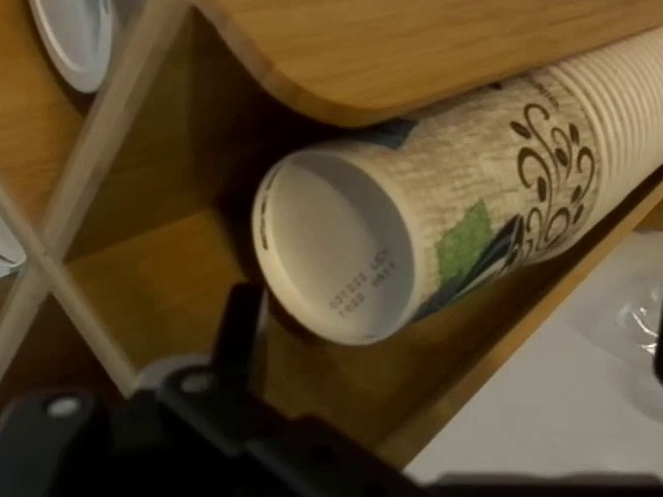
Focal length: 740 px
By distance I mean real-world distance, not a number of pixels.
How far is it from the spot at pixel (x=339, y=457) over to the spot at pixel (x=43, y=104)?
7.7 in.
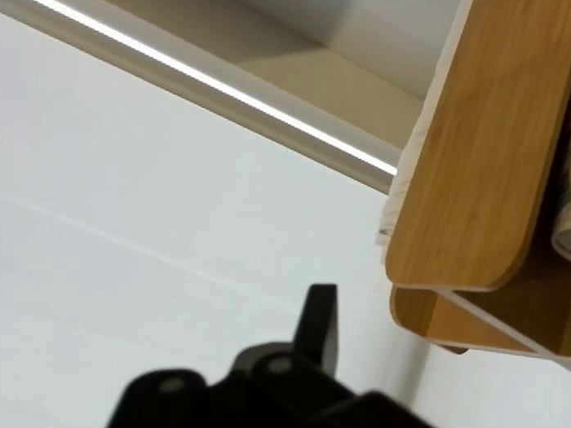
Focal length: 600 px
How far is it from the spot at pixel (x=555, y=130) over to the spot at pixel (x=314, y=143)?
29.5 in.
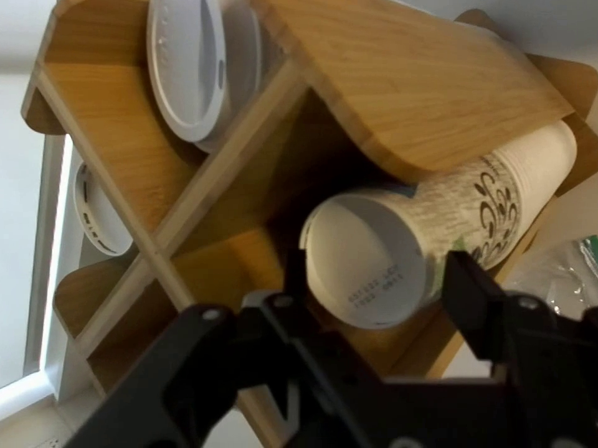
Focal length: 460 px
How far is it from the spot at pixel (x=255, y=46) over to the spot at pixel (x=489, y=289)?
4.5 in.
